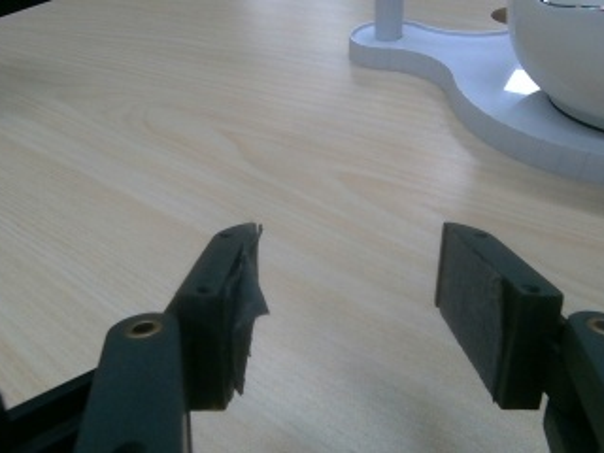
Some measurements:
Depth check: which is nearer the camera, the stand @ (x=478, y=80) or pixel (x=233, y=31)?
Answer: the stand @ (x=478, y=80)
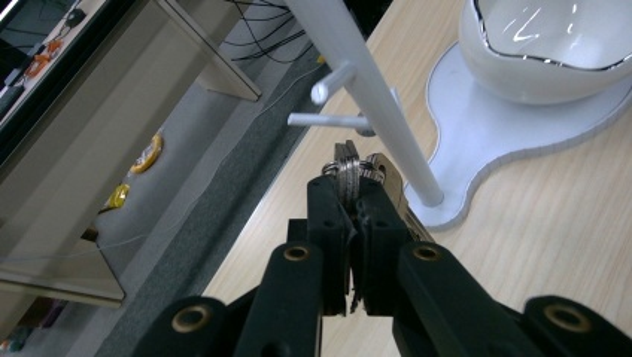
Depth check: which is nearer the camera, pixel (x=54, y=237) or pixel (x=169, y=241)?
Answer: pixel (x=54, y=237)
